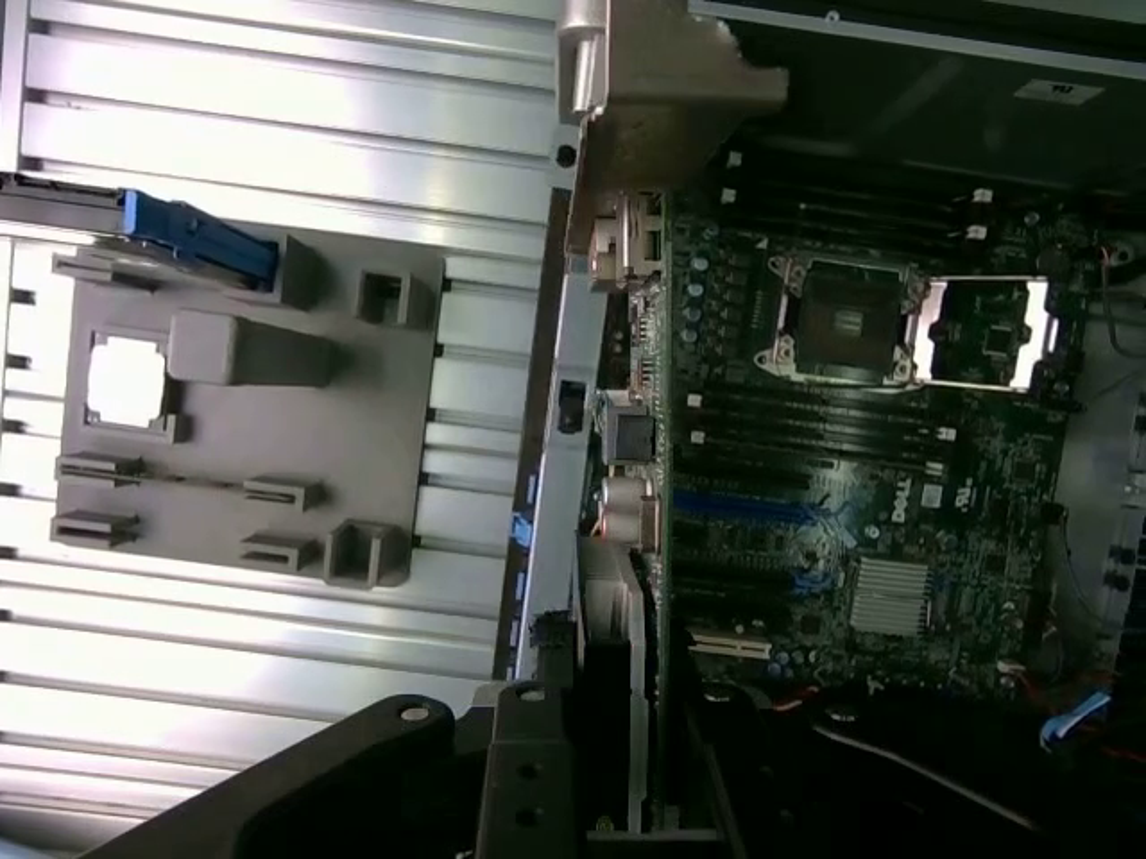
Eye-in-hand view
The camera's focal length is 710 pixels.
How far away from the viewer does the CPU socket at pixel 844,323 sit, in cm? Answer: 40.9
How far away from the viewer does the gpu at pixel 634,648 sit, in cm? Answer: 12.2
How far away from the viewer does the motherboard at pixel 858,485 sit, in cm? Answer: 41.8
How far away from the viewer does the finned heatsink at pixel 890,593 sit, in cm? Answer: 41.8
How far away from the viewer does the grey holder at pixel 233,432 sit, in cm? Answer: 42.6
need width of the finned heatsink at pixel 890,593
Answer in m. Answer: 0.044
